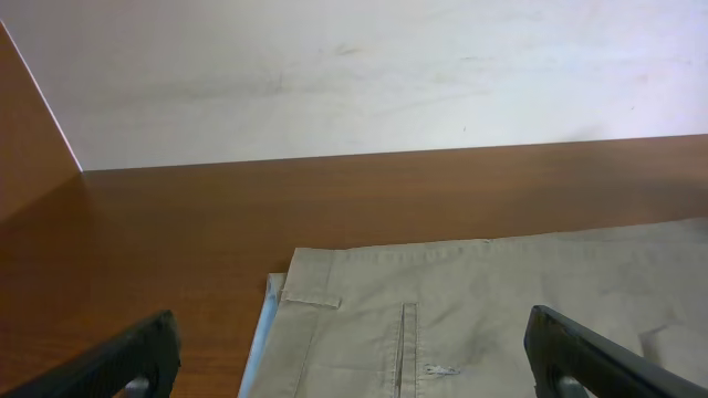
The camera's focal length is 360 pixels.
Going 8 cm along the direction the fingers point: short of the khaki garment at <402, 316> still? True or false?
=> true
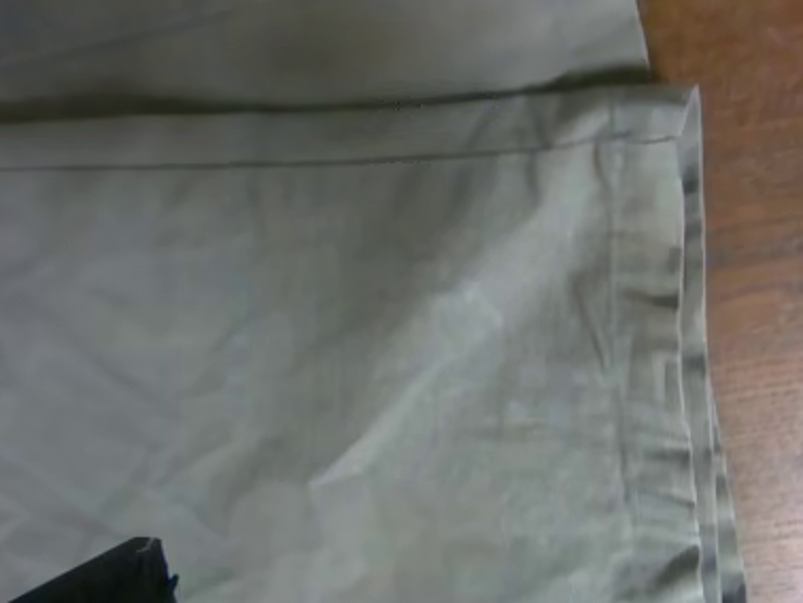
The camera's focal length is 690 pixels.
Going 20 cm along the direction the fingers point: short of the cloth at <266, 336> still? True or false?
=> false
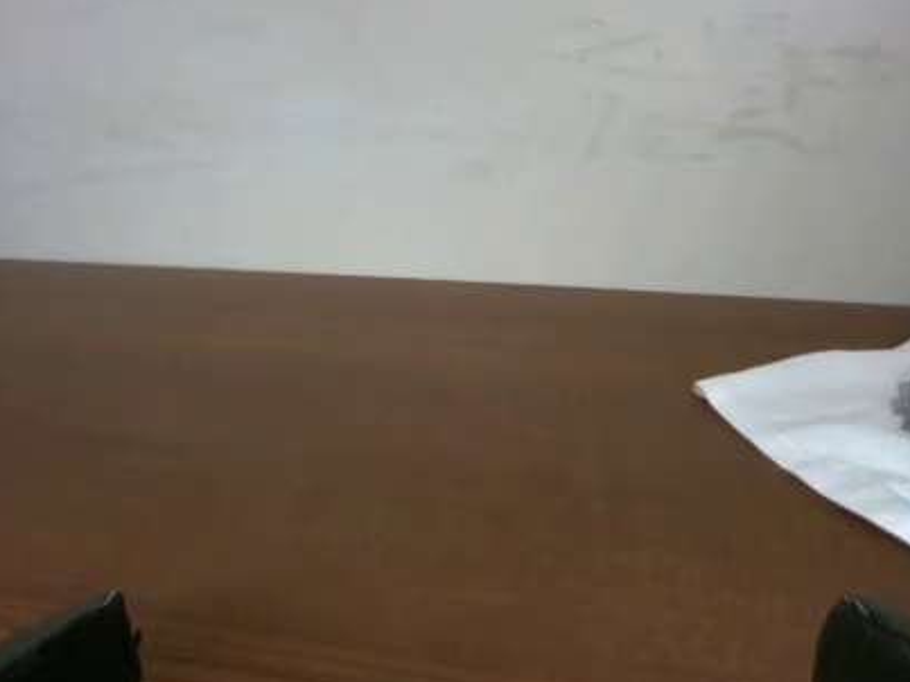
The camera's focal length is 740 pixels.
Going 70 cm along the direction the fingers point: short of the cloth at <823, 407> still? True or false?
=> false
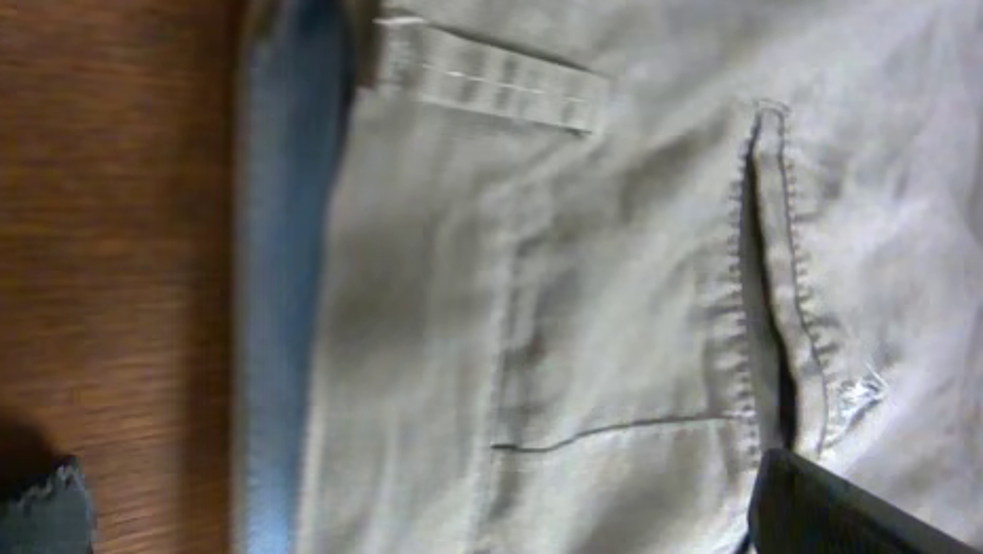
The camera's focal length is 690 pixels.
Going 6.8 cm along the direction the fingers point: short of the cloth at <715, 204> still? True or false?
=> true
